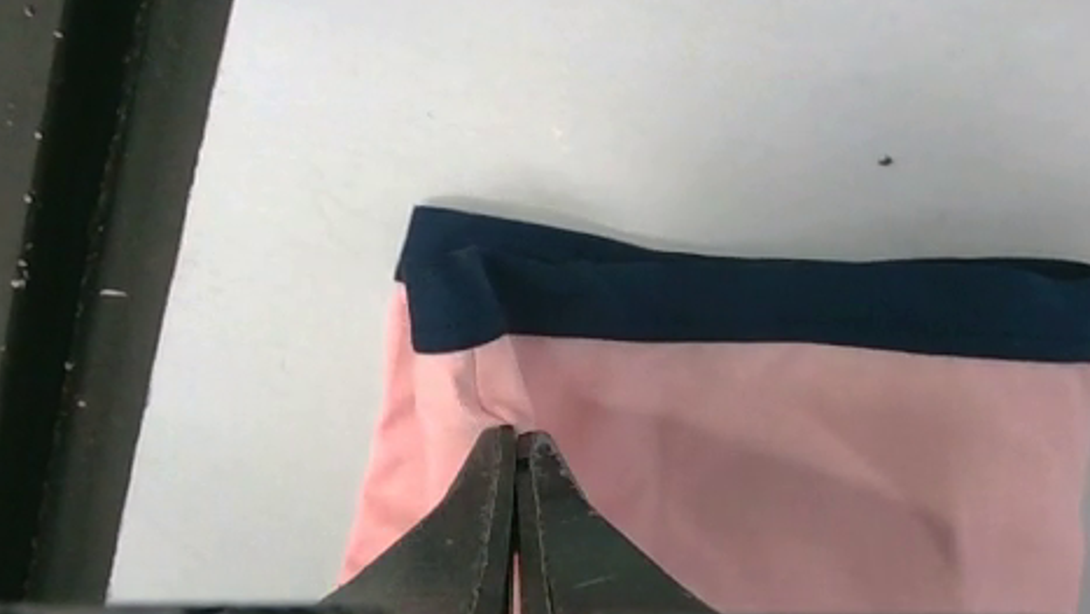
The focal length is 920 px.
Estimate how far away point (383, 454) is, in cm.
19.5
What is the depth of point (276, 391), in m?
0.202
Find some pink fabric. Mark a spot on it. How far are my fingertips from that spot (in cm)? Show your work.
Where the fingertips would meet: pixel (516, 450), depth ≈ 14.9 cm
Pink fabric: pixel (797, 479), depth ≈ 17.8 cm
Forward = object depth - fingertip depth = 17.8 - 14.9 = 2.9 cm
Right of the fingertips ≈ 5.4 cm
Down from the fingertips ≈ 0.9 cm
Total distance = √(forward² + right² + down²) = √(2.9² + 5.4² + 0.9²) = 6.2 cm
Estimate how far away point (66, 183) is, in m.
0.208
